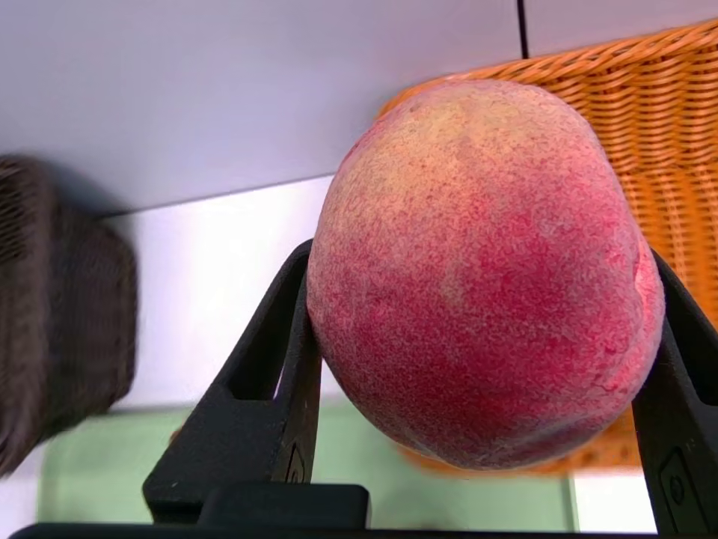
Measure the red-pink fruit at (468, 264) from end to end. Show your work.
Physical span ≈ 7.0 cm
Opposite edges: (396, 107), (557, 456)
Apparent span = sqrt((557 - 396)^2 + (456 - 107)^2) = 384 px
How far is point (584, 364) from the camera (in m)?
0.075
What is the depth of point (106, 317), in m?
0.345
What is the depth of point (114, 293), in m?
0.358
